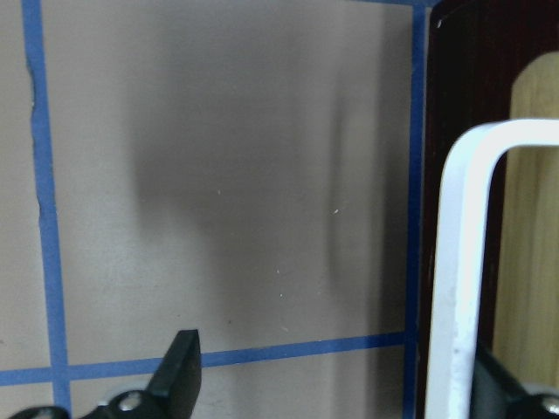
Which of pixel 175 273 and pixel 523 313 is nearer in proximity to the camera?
pixel 523 313

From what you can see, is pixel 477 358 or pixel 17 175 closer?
pixel 477 358

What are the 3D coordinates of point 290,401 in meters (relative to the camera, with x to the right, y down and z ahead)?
(0.006, 0.133, 0.282)

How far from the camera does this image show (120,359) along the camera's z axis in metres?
0.25

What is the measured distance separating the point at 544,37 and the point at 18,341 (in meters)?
0.33

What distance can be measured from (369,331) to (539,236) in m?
0.15

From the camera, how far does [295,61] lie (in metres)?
0.26

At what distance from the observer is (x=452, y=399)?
0.13 metres

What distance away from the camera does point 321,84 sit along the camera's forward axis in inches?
10.54

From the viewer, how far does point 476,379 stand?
12.3 cm

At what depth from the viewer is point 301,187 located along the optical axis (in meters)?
0.27

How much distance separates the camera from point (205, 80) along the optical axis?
0.25 m

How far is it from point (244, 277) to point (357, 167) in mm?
107

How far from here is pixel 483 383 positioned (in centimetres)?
11.8

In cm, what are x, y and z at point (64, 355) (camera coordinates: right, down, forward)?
(-13.3, 8.8, 24.6)

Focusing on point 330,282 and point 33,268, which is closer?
point 33,268

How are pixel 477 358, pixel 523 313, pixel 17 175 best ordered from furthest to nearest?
pixel 17 175 → pixel 523 313 → pixel 477 358

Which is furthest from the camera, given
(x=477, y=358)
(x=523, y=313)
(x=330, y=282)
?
(x=330, y=282)

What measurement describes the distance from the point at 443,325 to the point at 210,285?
0.532 ft

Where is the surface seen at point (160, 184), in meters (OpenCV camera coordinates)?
(-0.075, -0.016, 0.250)

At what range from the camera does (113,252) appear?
248mm

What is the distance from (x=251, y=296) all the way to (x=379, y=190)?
11.5 cm

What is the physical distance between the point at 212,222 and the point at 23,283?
116 mm
